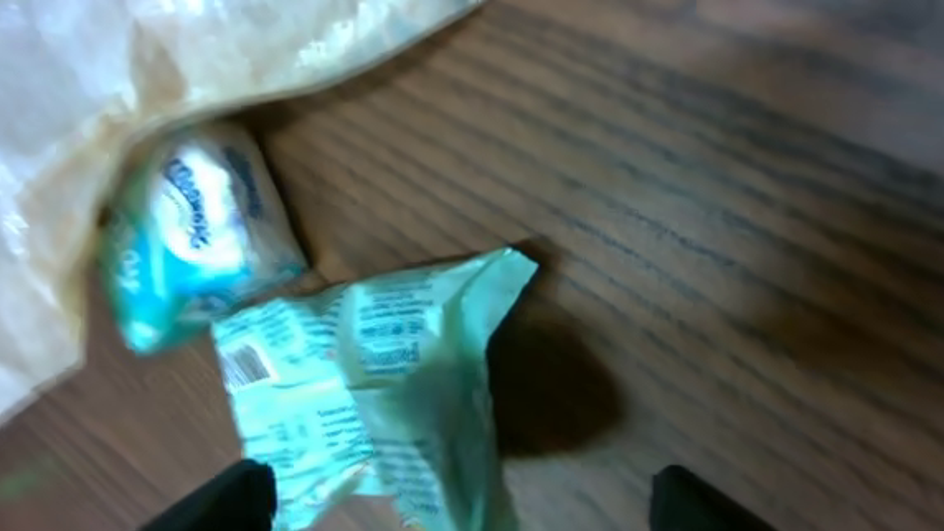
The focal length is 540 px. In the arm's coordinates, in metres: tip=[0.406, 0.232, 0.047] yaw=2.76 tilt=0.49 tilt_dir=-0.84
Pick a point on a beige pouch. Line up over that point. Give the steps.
Beige pouch: at (50, 197)
Where the gripper would land: (562, 387)
Gap right in the picture: about -0.137 m
Gap up in the picture: about 0.048 m
Picture right, in the arm's axes = (cos(yaw), sin(yaw)) = (cos(2.76), sin(2.76)) = (-0.928, 0.372)
Picture up, in the arm's axes = (-sin(yaw), cos(yaw)) = (-0.372, -0.928)
Move = gap right * picture right + gap up * picture up = -0.137 * (-0.928, 0.372) + 0.048 * (-0.372, -0.928) = (0.109, -0.096) m
Target = tip + move = (0.406, 0.232) + (0.109, -0.096) = (0.515, 0.136) m
Length of the move = sqrt(0.109^2 + (-0.096)^2) = 0.145 m
Lined up before the move (within 0.02 m)? 0.145 >= 0.02, so no
